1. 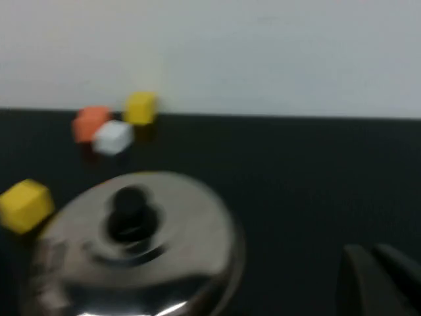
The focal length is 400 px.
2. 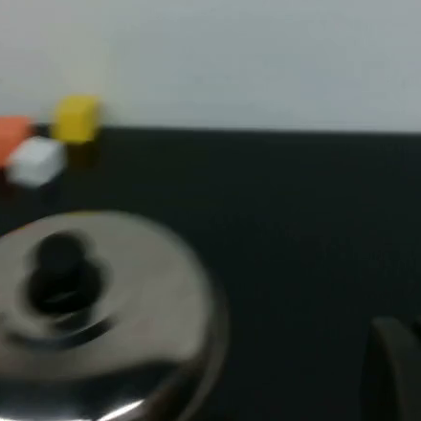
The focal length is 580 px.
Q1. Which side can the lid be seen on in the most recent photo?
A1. left

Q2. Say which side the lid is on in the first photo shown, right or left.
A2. left

